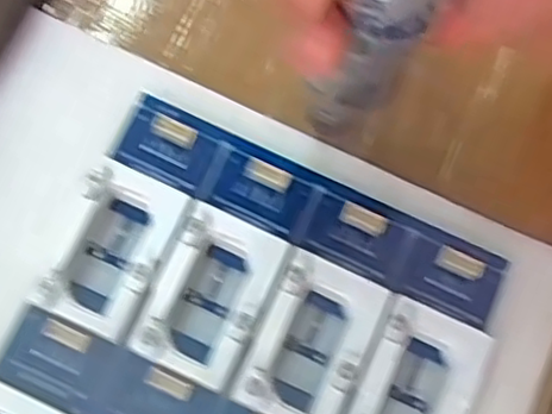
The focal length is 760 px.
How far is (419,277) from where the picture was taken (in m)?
0.304

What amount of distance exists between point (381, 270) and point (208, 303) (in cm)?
6.9

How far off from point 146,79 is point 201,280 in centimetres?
8.7

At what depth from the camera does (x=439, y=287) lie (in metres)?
0.304

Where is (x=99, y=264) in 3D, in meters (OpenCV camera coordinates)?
(-0.068, 0.022, 0.291)

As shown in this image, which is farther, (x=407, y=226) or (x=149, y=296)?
(x=407, y=226)

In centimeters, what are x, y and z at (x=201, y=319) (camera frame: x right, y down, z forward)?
(-2.9, 4.3, 29.3)

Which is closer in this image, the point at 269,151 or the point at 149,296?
the point at 149,296

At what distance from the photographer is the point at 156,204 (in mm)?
287

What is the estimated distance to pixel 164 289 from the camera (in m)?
0.275

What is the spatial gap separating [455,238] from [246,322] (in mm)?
96

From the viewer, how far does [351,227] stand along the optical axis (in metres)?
0.307

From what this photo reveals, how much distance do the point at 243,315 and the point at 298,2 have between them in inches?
4.92

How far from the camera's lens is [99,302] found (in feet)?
0.937

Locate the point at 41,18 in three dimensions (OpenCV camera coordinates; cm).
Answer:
(-9.8, -7.9, 31.8)

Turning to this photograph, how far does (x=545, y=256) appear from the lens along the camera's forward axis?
31.5cm

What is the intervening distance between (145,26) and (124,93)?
0.042 meters

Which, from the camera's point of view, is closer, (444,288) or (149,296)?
(149,296)

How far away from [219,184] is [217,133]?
0.022m

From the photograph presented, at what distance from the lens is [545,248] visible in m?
0.315

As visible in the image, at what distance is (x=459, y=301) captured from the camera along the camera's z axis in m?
0.302
